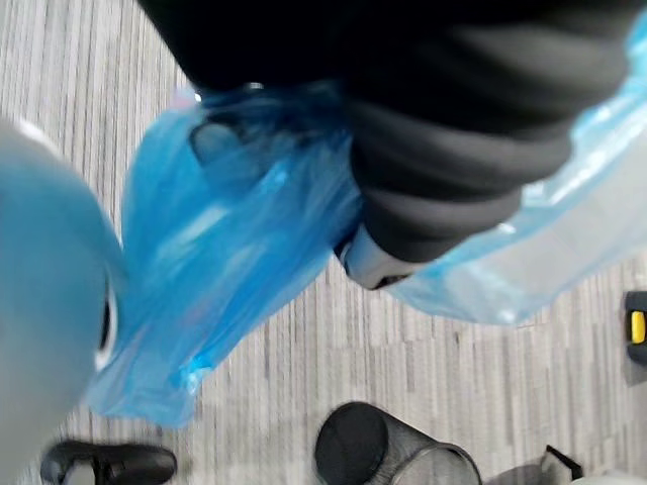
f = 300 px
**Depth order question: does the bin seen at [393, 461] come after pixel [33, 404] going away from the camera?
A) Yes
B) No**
A)

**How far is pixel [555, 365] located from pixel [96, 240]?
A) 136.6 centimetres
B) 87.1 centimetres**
A)

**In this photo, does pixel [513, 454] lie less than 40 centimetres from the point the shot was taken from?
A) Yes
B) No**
B)

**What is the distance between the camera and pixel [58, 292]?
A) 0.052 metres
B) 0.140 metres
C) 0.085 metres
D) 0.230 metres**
C)

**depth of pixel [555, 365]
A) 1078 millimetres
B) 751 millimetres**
A)

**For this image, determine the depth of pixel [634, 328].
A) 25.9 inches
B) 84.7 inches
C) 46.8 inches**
C)

